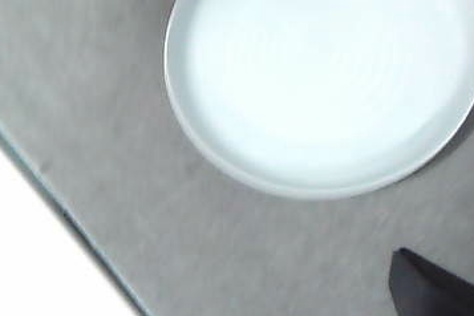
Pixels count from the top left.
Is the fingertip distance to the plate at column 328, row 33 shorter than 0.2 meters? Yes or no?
no
